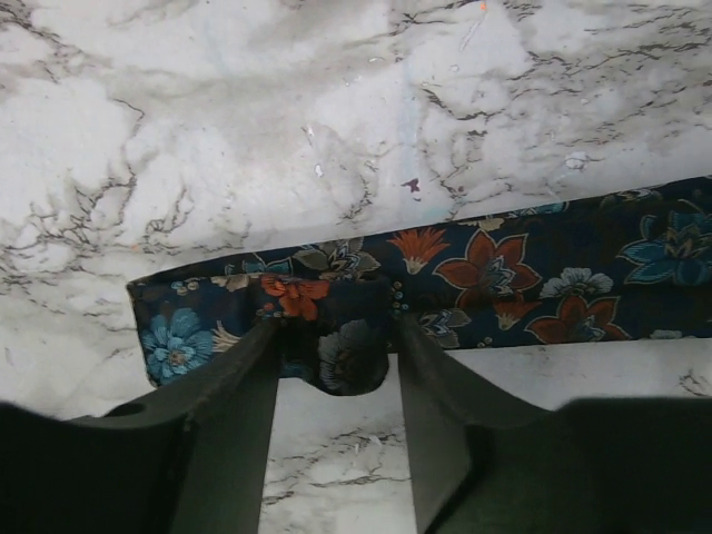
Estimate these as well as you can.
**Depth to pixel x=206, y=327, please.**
About 14.6cm

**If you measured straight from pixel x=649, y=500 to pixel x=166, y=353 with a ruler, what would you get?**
About 15.3cm

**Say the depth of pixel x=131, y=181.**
About 18.9cm

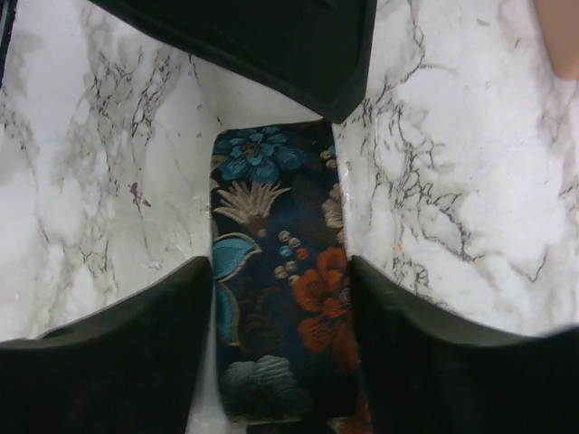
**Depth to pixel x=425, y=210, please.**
About 15.7cm

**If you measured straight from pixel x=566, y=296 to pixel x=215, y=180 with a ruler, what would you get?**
About 15.5cm

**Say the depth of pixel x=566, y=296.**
About 14.8cm

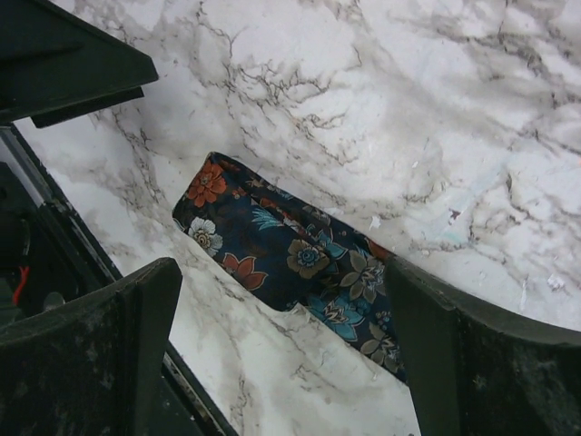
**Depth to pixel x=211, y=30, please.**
About 29.3cm

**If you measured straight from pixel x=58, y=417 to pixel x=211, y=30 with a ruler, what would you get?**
About 29.6cm

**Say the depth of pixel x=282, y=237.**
About 19.4cm

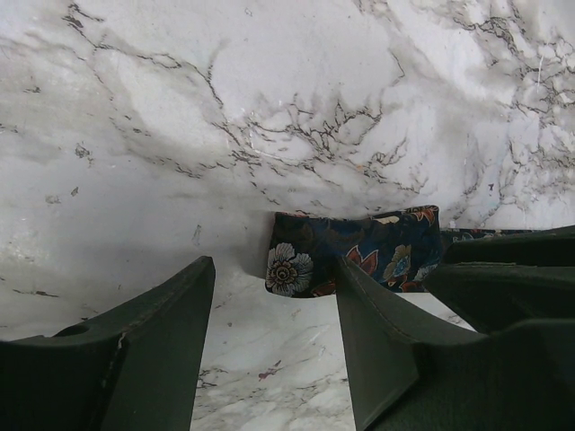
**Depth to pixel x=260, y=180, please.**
About 16.4cm

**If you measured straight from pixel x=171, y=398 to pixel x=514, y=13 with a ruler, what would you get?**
About 29.2cm

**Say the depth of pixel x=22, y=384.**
About 4.7cm

